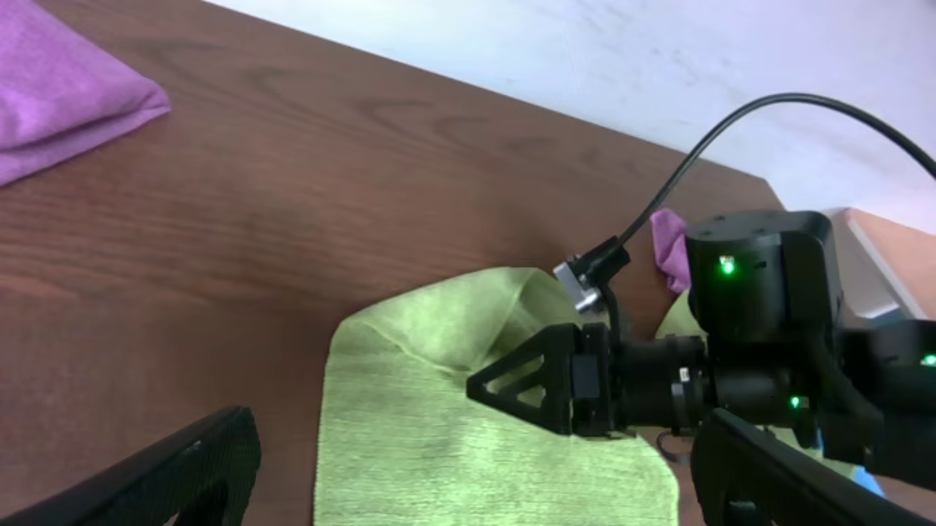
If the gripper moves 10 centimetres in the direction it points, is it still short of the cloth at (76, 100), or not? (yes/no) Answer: yes
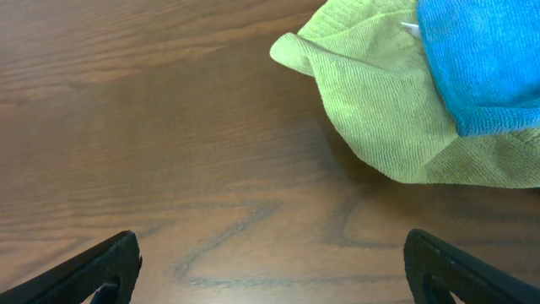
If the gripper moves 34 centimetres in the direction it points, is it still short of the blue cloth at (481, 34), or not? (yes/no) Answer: no
